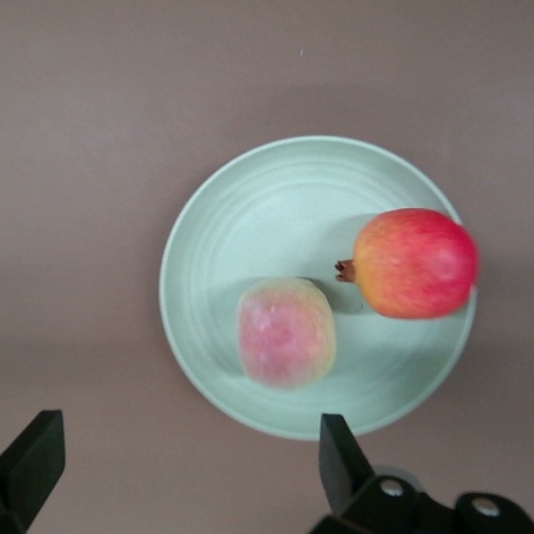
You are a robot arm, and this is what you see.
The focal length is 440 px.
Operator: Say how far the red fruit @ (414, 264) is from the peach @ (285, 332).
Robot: 9.1 centimetres
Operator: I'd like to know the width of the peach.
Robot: 6.7 centimetres
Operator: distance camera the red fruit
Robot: 27.0 centimetres
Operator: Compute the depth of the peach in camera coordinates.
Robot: 28.8 centimetres
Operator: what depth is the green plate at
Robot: 34.1 centimetres
